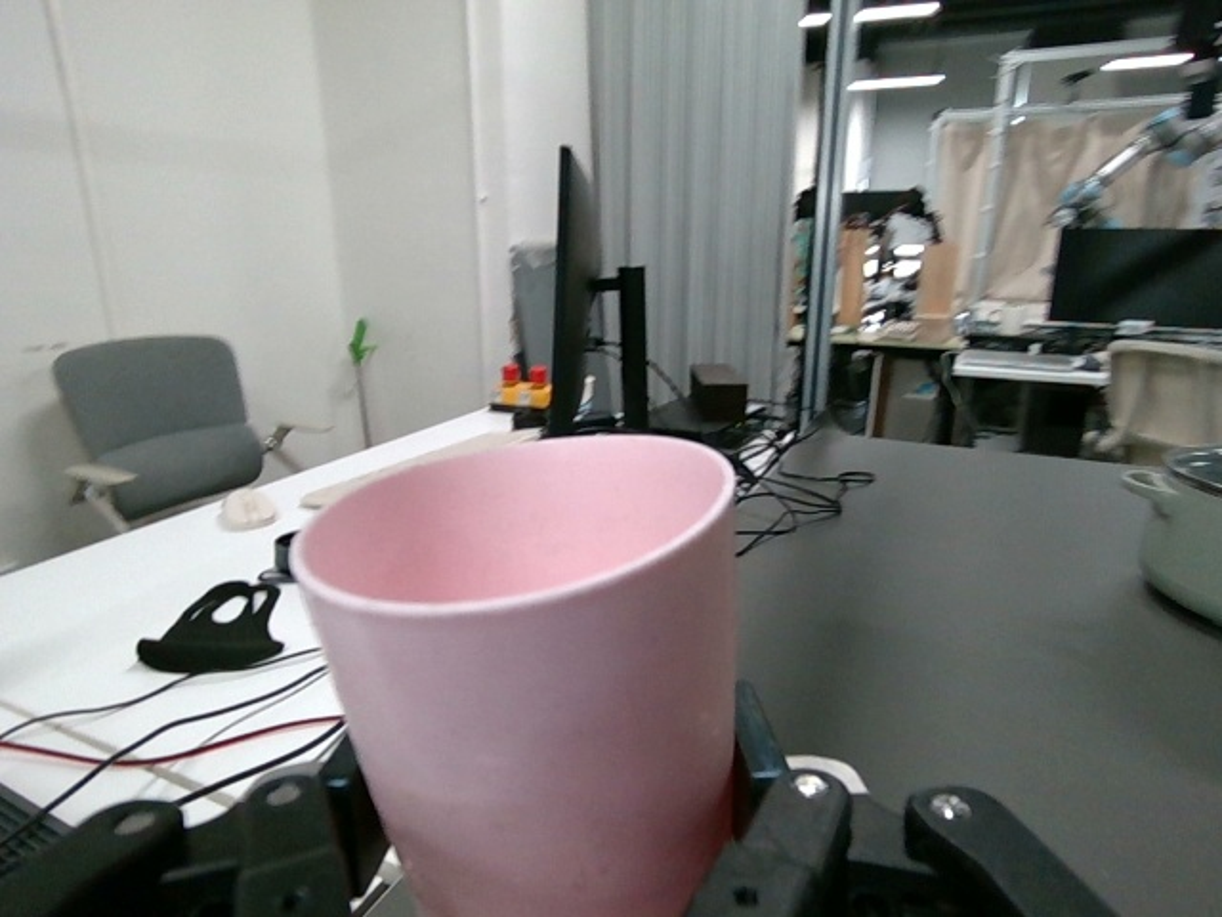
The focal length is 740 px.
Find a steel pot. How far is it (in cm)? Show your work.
Location: (1180, 568)
Endpoints: (1172, 451), (1172, 598)
Size in pixels = 598 - 451 = 147 px
Physical size: about 15.1 cm
Distance = focal length * physical size / size in pixels = 740 * 15.1 / 147 = 76.0 cm
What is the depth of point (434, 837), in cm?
10.4
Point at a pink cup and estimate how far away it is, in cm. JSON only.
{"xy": [524, 612], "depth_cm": 8.5}
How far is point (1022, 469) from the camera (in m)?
1.215
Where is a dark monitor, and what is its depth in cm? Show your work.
Location: (1159, 276)
Endpoints: (1135, 230), (1135, 318)
Size in pixels = 318 - 230 = 88 px
Physical size: about 28.9 cm
Distance = focal length * physical size / size in pixels = 740 * 28.9 / 88 = 243.0 cm
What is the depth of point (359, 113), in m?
2.413
